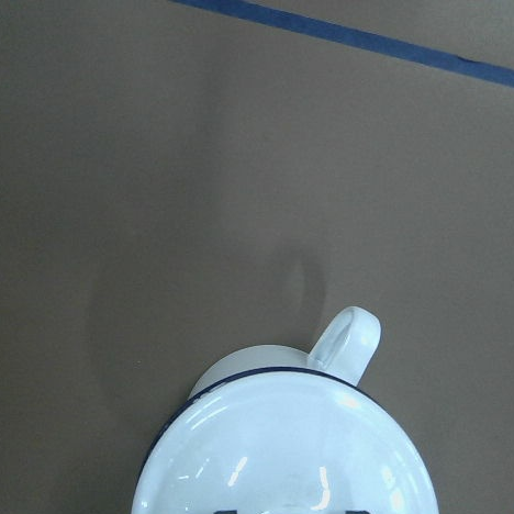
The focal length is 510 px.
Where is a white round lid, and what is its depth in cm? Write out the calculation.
Pixel: (325, 466)
Edges: (154, 447), (414, 447)
Size in the image = 414 - 154 = 260 px
Real size ≈ 9.5 cm
Depth = focal length × real size / size in the image = 510 × 9.5 / 260 = 18.6 cm
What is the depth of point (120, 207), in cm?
28.9
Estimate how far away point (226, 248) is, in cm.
29.1
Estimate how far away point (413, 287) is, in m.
0.294
